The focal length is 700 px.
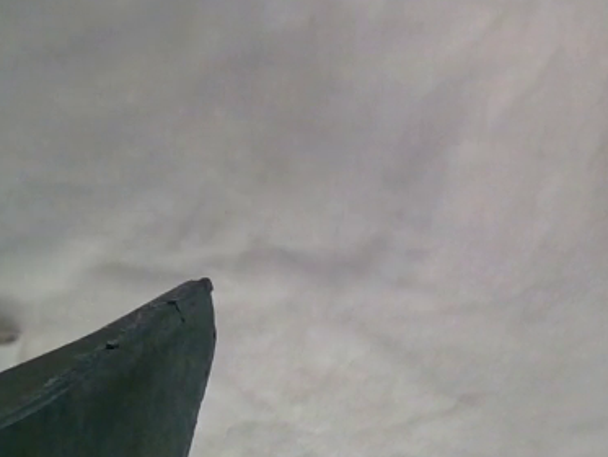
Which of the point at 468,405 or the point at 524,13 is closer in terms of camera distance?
the point at 524,13

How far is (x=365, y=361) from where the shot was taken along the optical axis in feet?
0.707

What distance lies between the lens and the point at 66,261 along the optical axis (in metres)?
0.204

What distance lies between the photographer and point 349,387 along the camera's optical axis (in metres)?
0.217

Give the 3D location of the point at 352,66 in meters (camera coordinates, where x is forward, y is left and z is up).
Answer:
(0.197, -0.014, 0.046)

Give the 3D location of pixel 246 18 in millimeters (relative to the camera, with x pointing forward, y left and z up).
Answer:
(194, 15, 57)

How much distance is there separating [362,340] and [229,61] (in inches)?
3.53

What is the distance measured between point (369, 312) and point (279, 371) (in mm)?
32

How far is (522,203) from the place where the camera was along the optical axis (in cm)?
20.8

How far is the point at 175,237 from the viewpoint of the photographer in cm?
20.5

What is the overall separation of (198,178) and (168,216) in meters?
0.013

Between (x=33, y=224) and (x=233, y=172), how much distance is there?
0.178 feet

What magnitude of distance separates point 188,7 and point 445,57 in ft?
0.235

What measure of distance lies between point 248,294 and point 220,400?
33 millimetres

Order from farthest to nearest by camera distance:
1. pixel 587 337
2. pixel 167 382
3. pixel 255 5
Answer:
pixel 587 337
pixel 255 5
pixel 167 382

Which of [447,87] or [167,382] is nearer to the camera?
[167,382]

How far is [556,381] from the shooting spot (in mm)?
221

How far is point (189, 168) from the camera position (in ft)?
0.659

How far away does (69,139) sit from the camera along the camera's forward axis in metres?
0.198

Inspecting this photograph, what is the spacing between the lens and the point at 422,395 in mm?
219

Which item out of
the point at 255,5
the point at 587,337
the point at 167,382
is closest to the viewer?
the point at 167,382

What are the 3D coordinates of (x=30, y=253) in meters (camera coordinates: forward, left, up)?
(0.204, 0.072, -0.007)

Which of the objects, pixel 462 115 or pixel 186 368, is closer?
pixel 186 368
